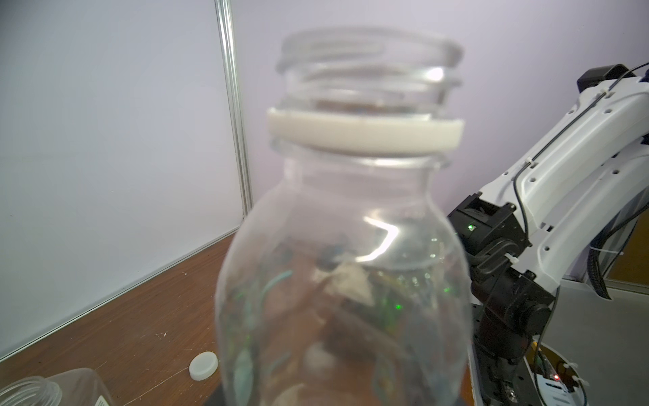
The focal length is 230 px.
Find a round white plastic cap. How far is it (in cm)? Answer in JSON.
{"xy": [203, 364], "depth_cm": 36.1}
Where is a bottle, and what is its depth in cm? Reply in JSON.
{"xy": [75, 388], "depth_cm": 19.7}
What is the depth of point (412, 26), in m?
0.49
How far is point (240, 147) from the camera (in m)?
0.75
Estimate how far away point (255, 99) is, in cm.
69.4
